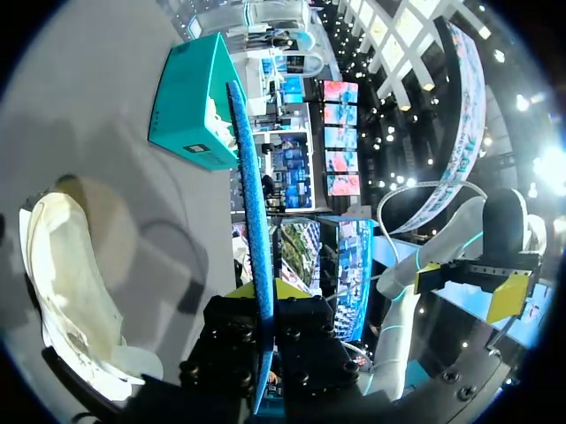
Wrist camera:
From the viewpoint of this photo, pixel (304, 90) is 600.3 cm away.
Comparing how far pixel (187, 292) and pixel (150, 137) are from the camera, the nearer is pixel (150, 137).
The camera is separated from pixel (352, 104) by 570.3 cm.
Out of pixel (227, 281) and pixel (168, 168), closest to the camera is pixel (168, 168).
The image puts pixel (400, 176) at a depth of 447.7 cm.
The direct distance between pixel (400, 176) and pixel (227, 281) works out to 542.6 cm.
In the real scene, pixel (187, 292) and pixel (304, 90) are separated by 748.9 cm, point to point.
